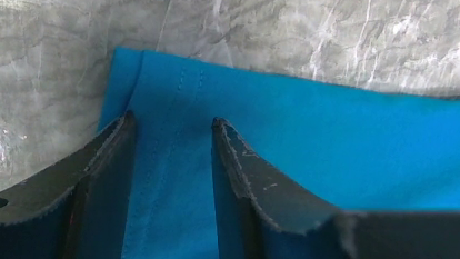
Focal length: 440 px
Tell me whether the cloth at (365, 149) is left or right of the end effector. right
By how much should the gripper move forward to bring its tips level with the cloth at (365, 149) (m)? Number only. 0.010
